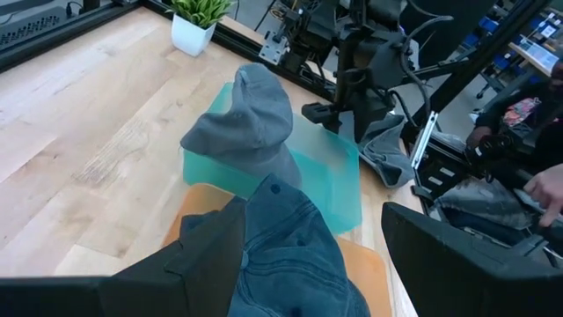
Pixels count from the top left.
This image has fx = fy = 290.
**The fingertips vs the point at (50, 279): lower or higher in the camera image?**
Higher.

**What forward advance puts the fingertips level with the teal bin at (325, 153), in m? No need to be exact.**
About 0.40 metres.

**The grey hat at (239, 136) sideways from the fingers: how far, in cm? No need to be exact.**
6 centimetres to the left.

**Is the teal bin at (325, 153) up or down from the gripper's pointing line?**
Down.

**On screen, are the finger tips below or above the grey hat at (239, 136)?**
Below.

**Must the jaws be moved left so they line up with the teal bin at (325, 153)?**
No.

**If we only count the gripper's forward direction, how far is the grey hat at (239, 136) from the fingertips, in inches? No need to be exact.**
About 8 inches.

